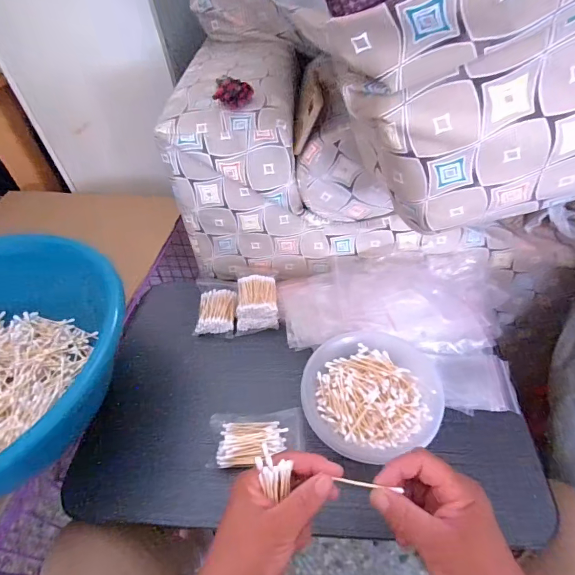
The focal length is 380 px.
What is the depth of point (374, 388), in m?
0.469
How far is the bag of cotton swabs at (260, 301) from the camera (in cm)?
62.4
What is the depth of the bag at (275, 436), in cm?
48.6
